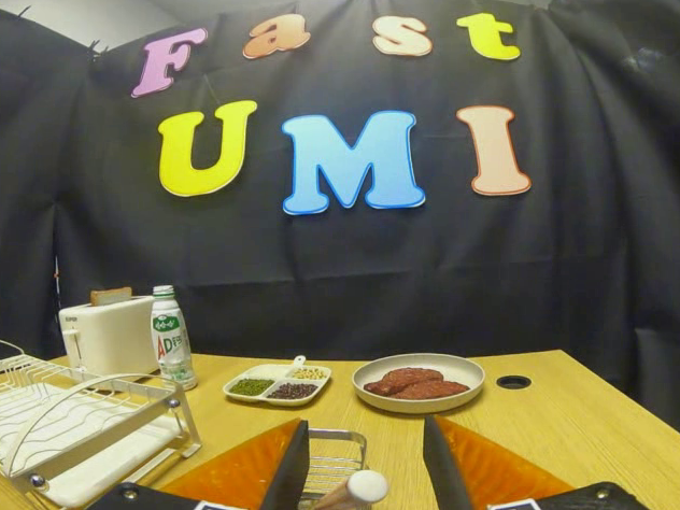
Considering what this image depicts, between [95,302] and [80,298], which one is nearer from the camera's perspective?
[95,302]

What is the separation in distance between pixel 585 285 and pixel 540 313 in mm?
151

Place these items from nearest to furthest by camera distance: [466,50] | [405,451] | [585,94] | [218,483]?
[218,483]
[405,451]
[585,94]
[466,50]

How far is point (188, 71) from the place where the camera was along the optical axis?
3.026 feet

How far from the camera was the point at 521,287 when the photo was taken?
78.6 centimetres

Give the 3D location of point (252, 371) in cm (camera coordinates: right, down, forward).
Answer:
(-16.1, 23.5, 58.7)

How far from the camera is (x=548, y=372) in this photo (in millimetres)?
488

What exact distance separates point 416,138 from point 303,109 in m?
0.314

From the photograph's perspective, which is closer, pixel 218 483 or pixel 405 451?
pixel 218 483

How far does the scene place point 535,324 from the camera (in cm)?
77.4

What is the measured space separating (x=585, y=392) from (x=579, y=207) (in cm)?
59.9

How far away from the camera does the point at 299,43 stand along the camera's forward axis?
900mm

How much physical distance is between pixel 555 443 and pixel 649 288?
62.8cm

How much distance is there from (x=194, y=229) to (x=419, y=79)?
0.768 meters

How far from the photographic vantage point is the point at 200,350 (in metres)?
0.847

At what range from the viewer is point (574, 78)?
75.7 centimetres

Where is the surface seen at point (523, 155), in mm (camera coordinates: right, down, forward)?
(472, -313, 807)

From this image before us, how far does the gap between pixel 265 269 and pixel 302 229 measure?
0.472ft

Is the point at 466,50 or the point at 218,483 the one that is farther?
the point at 466,50

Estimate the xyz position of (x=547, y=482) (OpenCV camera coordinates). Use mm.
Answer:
(60, 76, 69)

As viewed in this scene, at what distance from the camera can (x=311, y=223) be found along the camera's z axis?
33.54 inches

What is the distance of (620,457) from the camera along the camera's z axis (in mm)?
205

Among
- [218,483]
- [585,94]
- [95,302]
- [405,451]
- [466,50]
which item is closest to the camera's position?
[218,483]
